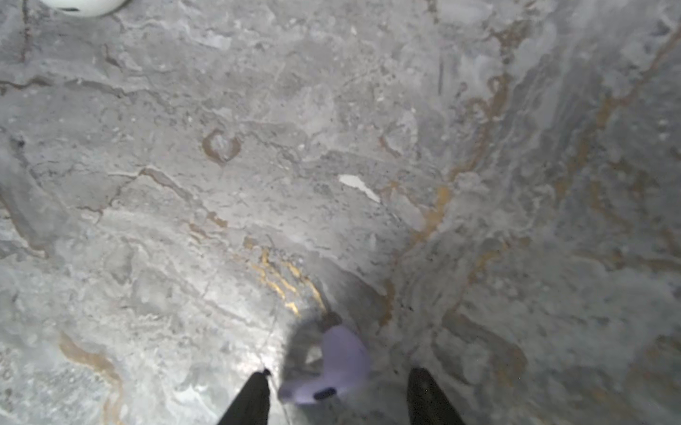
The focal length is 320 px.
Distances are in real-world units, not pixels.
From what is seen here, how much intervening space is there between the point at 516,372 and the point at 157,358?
0.391 feet

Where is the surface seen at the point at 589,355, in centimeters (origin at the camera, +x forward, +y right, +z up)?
(9.0, 7.0, -3.8)

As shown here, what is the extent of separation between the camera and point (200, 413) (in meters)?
0.111

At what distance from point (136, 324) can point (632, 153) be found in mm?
168

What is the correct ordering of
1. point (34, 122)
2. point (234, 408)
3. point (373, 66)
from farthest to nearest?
point (34, 122), point (373, 66), point (234, 408)

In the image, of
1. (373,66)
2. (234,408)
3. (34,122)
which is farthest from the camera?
(34,122)

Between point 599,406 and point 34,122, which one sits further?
point 34,122

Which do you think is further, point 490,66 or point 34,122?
point 34,122

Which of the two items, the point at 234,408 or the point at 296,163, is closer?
the point at 234,408

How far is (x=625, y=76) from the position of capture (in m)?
0.090

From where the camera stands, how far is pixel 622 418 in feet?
0.290

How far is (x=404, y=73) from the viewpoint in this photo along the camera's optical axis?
0.101 metres

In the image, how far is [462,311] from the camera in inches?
3.79

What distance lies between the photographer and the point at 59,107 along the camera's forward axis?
125 mm

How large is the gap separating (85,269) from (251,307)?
6.9 cm

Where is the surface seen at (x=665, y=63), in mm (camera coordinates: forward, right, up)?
(88, 90, 39)

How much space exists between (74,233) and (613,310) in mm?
183

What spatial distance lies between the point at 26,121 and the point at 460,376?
0.186 metres

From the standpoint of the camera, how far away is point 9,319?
0.127 m

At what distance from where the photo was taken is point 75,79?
12.4cm

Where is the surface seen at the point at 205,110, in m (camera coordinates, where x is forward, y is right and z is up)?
(0.113, -0.049, 0.034)

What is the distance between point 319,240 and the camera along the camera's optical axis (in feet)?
0.343
